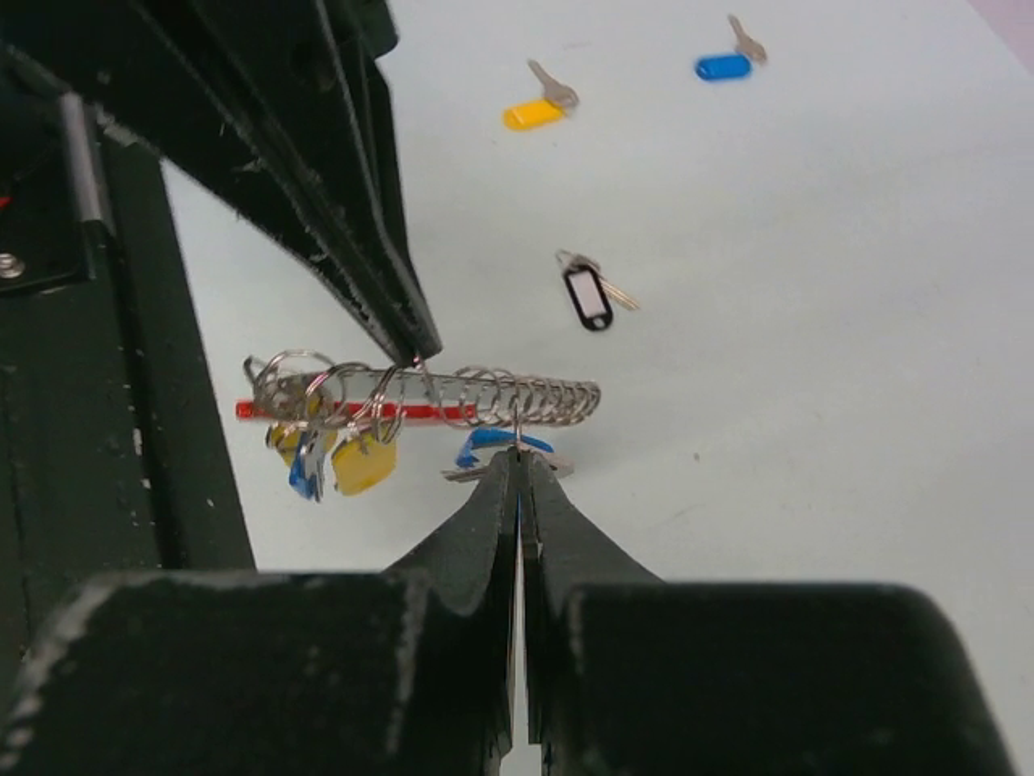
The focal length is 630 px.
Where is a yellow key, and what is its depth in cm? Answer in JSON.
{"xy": [533, 113], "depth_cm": 45.4}
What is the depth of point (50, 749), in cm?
2.9
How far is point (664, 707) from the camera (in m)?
0.03
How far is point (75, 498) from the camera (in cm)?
31.9
